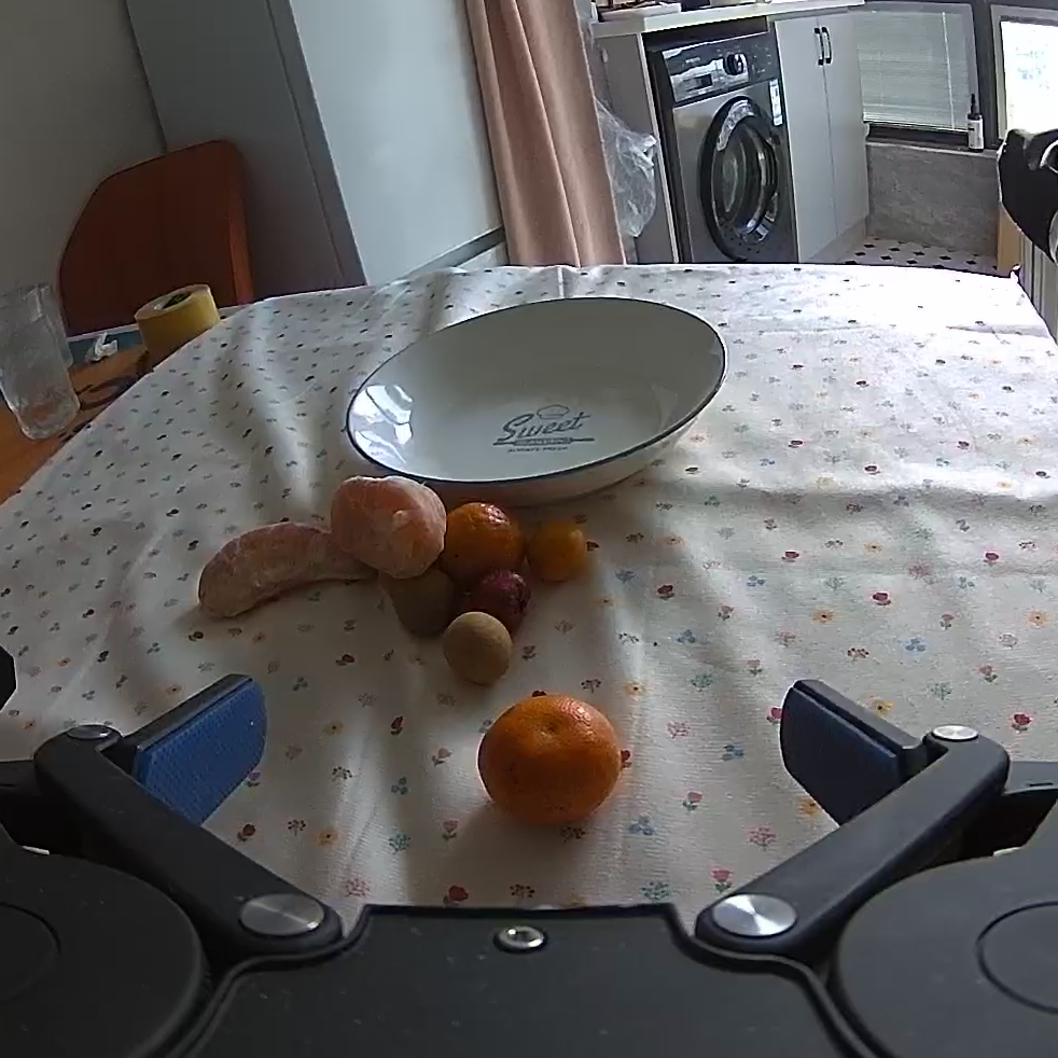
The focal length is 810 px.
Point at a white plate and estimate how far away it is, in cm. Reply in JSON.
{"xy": [528, 404], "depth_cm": 47.4}
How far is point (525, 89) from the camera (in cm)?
129.3
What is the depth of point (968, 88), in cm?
222.4
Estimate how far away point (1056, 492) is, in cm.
31.5
